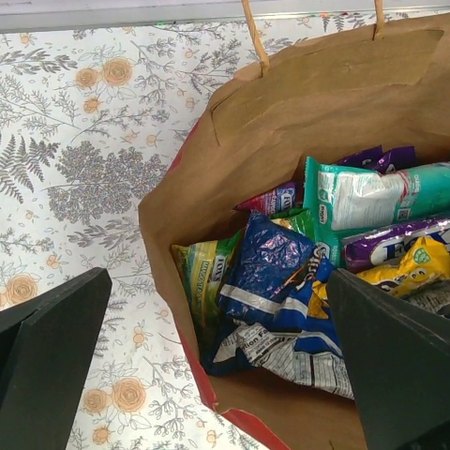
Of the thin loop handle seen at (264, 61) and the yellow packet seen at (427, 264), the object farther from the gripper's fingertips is the yellow packet.
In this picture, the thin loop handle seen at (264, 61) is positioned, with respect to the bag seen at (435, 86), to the left.
